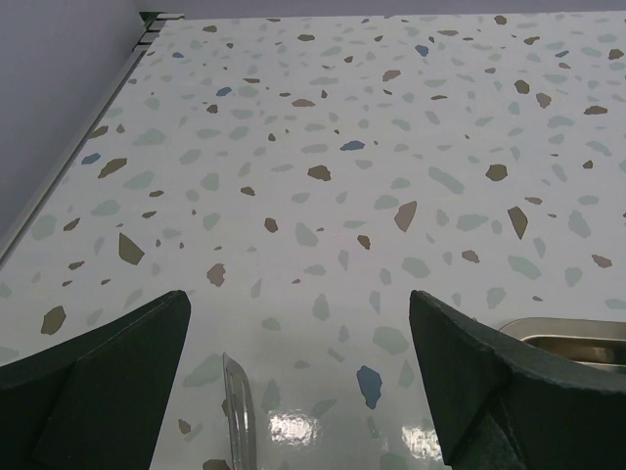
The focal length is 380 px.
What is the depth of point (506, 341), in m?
0.10
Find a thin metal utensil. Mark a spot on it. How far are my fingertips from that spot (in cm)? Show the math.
Where the fingertips would meet: at (298, 301), depth ≈ 14.8 cm
Thin metal utensil: at (240, 406), depth ≈ 19.8 cm
Forward = object depth - fingertip depth = 19.8 - 14.8 = 5.0 cm
Right of the fingertips ≈ -3.3 cm
Down from the fingertips ≈ 6.3 cm
Straight-line distance = sqrt(forward^2 + right^2 + down^2) = sqrt(5.0^2 + (-3.3)^2 + 6.3^2) = 8.7 cm
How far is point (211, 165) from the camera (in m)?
0.30
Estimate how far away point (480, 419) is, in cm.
8.8
